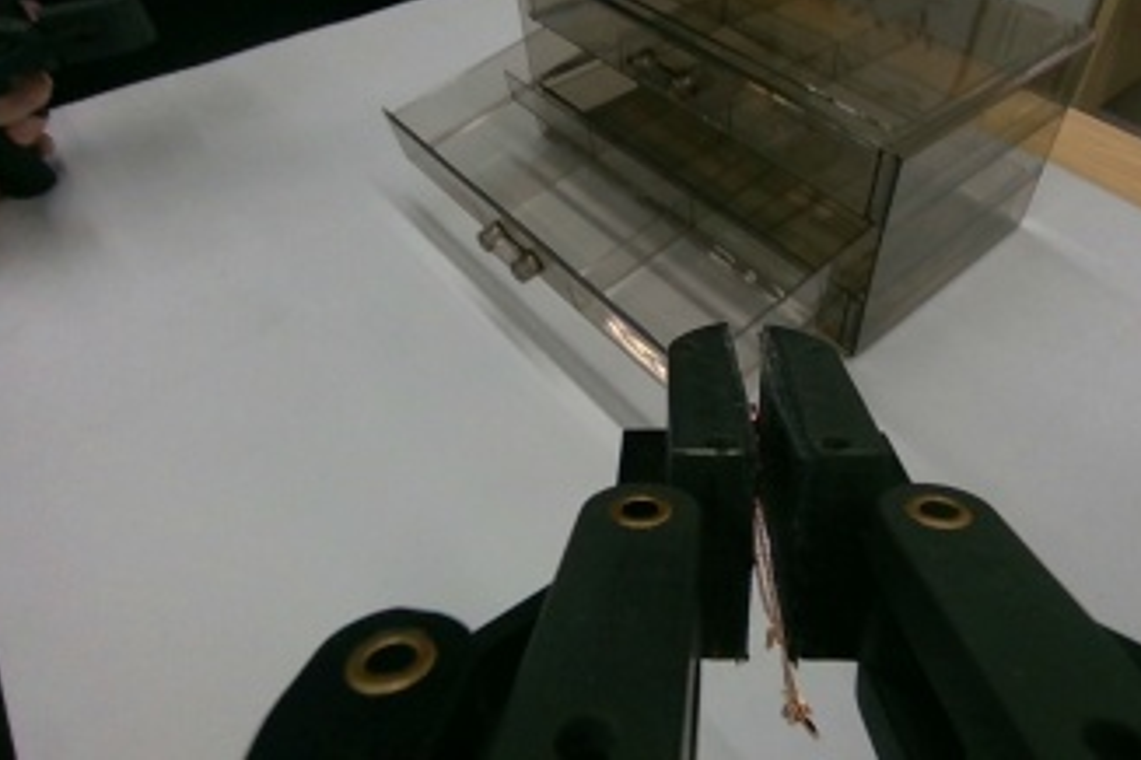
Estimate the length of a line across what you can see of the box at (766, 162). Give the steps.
True span ≈ 26.1 cm
Edge pixels: (488, 60), (987, 244)
Span in pixels = √((987 - 488)² + (244 - 60)²) = 532 px
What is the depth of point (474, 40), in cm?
52.1
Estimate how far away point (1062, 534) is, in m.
0.27
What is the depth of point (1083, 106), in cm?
146.9
